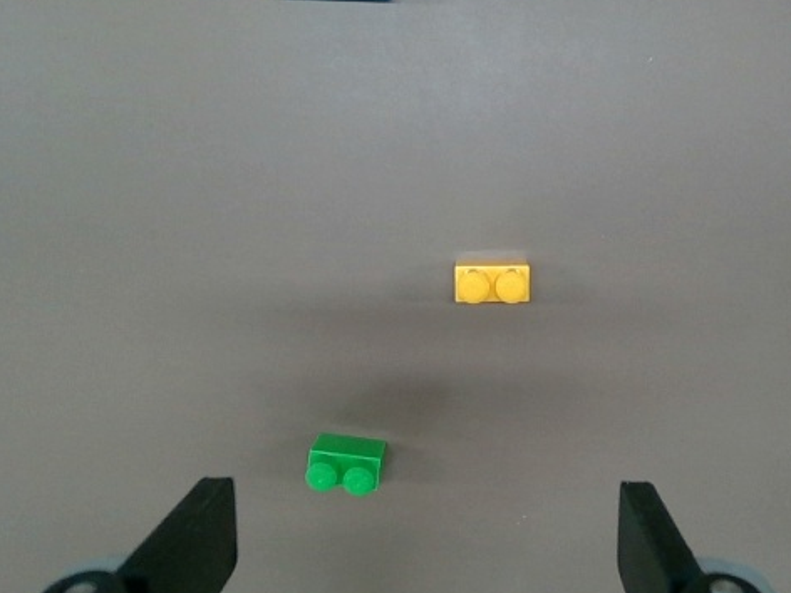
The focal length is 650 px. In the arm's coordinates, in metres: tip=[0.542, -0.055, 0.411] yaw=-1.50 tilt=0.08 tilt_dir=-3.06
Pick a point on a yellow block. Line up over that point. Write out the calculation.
Yellow block: pixel (483, 283)
Where the gripper would land: (459, 243)
Error right in the image ≈ 0.020 m
Error up in the image ≈ -0.026 m
Image right, in the arm's axes = (cos(yaw), sin(yaw)) = (cos(-1.50), sin(-1.50)) = (0.071, -0.997)
Image up, in the arm's axes = (-sin(yaw), cos(yaw)) = (0.997, 0.071)
Move = error right · image right + error up · image up = 0.020 · (0.071, -0.997) + (-0.026) · (0.997, 0.071) = (-0.025, -0.022) m
New position = tip + move = (0.542, -0.055) + (-0.025, -0.022) = (0.517, -0.077) m
Length of the move = √((-0.025)² + (-0.022)²) = 0.033 m
Already lined up (within 0.02 m)? 0.033 ≥ 0.02, so no
